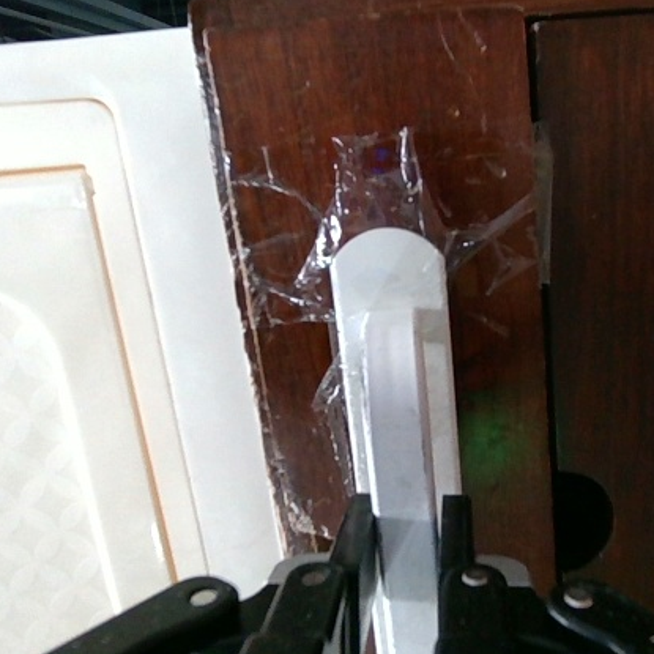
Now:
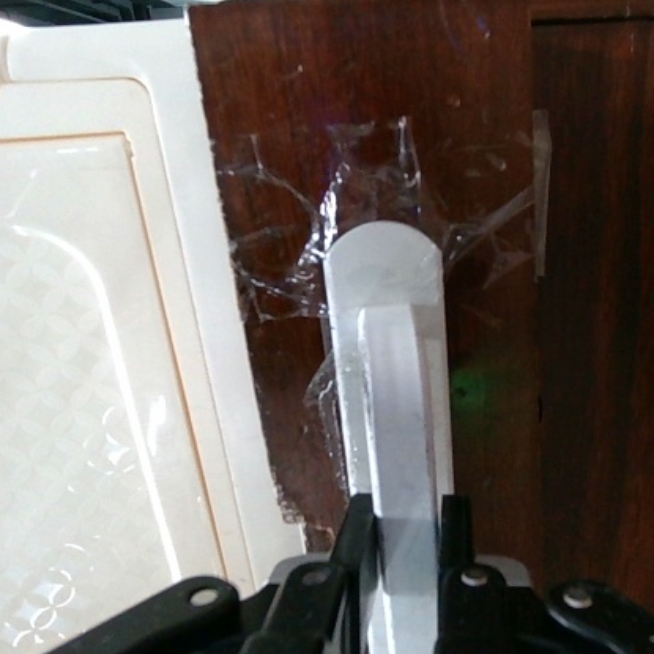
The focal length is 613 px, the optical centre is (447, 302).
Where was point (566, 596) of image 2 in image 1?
on the gripper
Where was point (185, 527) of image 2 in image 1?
out of view
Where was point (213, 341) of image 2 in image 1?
[194, 426]
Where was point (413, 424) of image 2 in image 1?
moved
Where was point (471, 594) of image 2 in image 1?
on the gripper
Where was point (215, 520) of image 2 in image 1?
hidden
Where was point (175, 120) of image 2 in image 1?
[148, 150]
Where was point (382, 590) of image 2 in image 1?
moved
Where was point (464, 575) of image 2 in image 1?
on the gripper
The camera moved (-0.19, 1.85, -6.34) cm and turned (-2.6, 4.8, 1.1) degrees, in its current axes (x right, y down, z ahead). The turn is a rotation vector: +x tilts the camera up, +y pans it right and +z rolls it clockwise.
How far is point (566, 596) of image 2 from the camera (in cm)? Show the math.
Same point in image 1: it moves with the camera, so can't triangulate
Depth ≈ 10.7 cm
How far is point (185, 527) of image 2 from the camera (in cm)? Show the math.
Same point in image 1: out of view, so can't triangulate
Depth ≈ 29.3 cm
